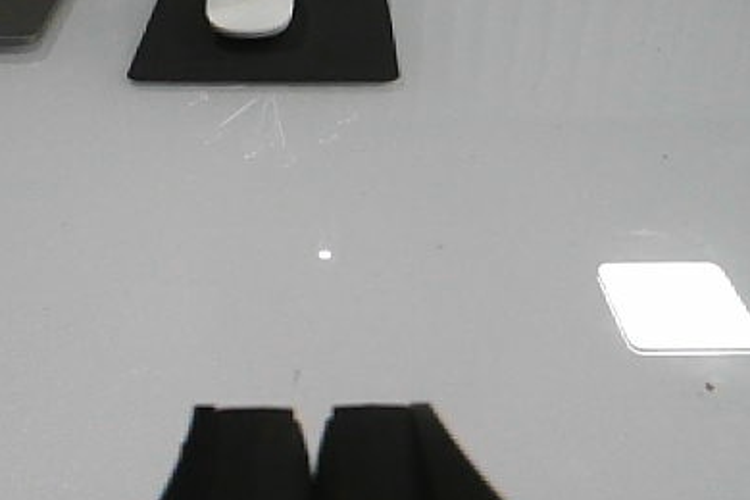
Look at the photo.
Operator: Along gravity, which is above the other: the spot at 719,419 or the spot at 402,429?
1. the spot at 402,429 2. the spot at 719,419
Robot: 1. the spot at 402,429
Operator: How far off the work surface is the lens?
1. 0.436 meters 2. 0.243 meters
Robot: 2. 0.243 meters
